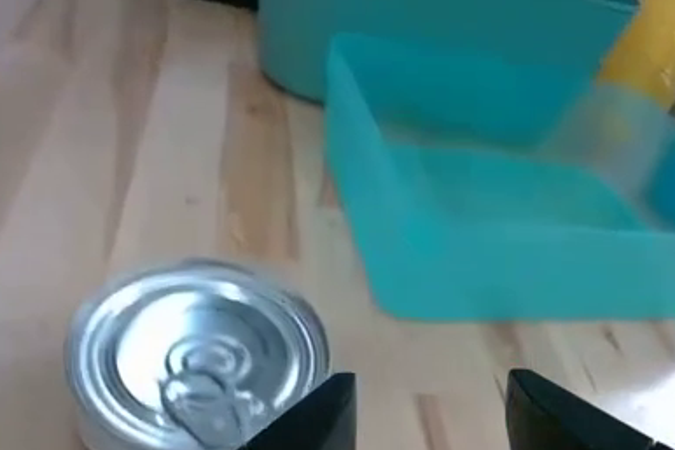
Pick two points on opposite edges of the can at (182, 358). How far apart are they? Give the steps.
Physical size: about 8.4 cm
Edges: (82, 439), (275, 285)
Size in pixels = sqrt((275 - 82)^2 + (439 - 285)^2) = 247 px
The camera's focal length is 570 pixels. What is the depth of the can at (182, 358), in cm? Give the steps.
Distance = focal length * physical size / size in pixels = 570 * 8.4 / 247 = 19.4 cm
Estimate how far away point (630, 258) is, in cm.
28.2
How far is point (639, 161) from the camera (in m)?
0.436
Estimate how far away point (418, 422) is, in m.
0.239
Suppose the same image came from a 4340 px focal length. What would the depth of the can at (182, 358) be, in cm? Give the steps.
Distance = focal length * physical size / size in pixels = 4340 * 8.4 / 247 = 147.6 cm
